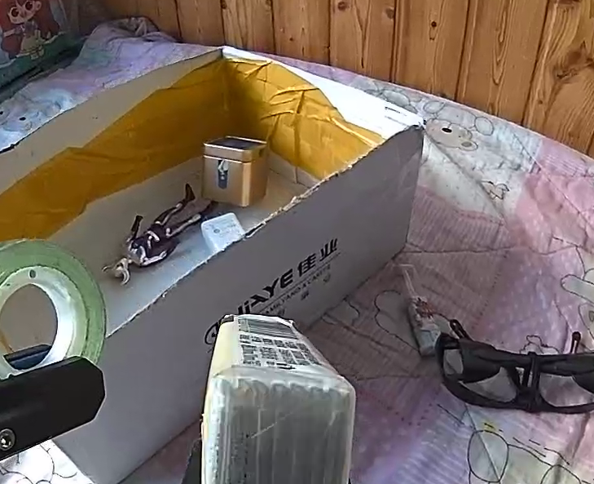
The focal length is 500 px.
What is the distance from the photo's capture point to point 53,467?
9.99 inches

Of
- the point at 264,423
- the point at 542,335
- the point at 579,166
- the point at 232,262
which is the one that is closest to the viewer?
the point at 264,423

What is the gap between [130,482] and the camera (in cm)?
25.0

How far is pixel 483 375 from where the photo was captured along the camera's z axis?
0.947 feet

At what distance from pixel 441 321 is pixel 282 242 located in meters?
0.147

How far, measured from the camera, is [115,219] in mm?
415

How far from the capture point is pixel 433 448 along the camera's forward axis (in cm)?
27.9

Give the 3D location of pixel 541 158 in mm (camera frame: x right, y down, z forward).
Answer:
(264, -99, 496)

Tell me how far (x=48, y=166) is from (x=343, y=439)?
1.185ft

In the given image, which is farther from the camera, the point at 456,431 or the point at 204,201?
the point at 204,201

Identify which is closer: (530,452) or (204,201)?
(530,452)

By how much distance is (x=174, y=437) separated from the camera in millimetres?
270

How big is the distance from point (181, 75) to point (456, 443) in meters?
0.348

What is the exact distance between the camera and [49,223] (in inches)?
14.66

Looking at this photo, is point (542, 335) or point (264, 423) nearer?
point (264, 423)

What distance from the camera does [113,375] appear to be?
0.210m

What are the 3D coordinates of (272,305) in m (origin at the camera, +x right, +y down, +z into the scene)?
(-0.014, 0.036, 0.282)

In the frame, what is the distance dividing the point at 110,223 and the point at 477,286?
0.305 metres

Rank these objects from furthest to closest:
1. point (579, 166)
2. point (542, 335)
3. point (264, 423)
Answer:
point (579, 166) → point (542, 335) → point (264, 423)

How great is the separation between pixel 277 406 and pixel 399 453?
237 mm

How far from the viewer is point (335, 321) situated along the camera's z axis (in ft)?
1.114

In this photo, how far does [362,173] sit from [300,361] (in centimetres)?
20.8

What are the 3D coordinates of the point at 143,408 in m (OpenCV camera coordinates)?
(-0.078, 0.083, 0.237)
